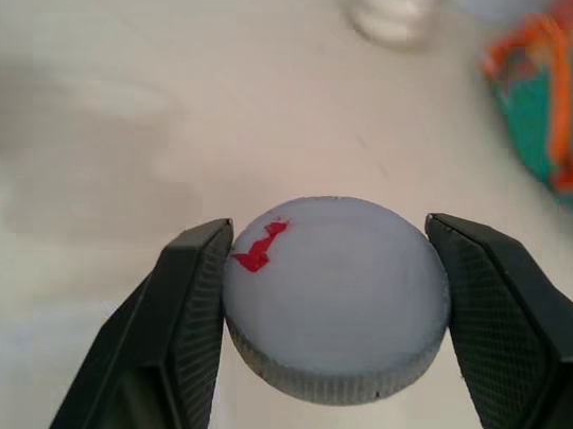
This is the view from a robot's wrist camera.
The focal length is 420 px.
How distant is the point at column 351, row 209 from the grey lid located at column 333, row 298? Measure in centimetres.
3 centimeters
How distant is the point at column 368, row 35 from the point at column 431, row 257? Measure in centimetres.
41 centimeters
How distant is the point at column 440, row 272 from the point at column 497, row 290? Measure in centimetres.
2 centimeters
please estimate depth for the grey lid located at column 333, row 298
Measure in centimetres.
8 centimeters
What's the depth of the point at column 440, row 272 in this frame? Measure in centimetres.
9 centimeters
